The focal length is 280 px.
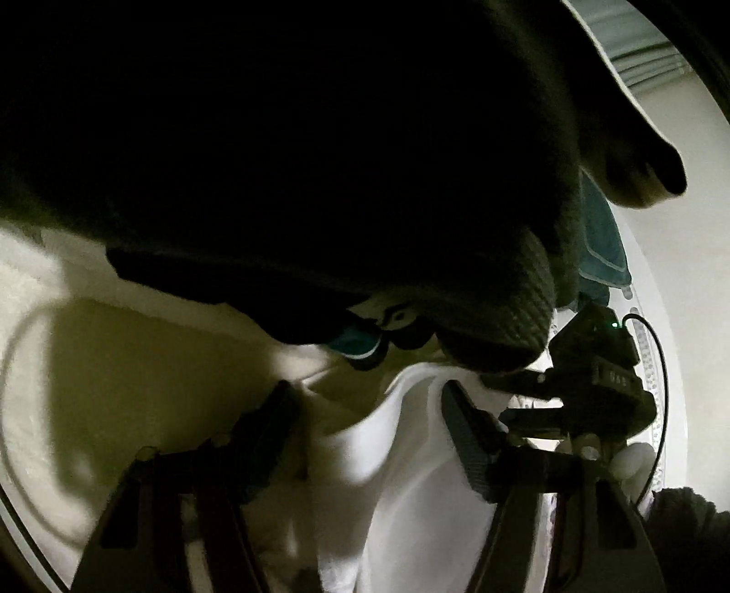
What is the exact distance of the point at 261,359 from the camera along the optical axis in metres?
0.126

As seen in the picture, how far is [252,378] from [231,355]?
0.015 m

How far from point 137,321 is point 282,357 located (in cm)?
7.4

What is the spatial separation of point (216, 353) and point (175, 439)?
0.144 ft

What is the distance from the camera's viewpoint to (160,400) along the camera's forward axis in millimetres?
84

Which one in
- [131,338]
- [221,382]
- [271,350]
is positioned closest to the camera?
[131,338]

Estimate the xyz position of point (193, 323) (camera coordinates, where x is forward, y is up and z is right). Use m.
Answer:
(0.106, -0.007, -0.078)

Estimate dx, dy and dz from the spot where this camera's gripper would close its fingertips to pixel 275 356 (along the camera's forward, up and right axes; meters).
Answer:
(0.001, 0.011, -0.046)

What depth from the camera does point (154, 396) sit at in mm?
83

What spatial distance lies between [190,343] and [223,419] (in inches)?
1.42

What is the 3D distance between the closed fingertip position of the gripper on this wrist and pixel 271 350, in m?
0.050

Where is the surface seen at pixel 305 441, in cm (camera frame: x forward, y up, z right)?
(12.4, -6.6, -3.2)

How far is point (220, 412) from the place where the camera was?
0.334 feet

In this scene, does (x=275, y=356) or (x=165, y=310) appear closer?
(x=165, y=310)

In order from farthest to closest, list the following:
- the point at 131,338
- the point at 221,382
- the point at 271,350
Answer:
the point at 271,350 > the point at 221,382 > the point at 131,338

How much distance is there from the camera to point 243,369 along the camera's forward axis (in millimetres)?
117

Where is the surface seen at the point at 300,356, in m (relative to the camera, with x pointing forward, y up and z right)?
(0.142, -0.026, -0.036)

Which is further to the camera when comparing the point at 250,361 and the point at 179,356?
the point at 250,361

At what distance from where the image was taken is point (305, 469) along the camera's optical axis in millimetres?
121

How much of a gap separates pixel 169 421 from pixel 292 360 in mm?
70

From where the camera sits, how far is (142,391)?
0.079m

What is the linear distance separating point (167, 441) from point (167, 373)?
0.093 feet

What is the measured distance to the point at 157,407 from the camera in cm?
8.2

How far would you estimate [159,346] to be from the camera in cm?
9.1

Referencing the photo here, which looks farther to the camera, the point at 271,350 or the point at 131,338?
the point at 271,350
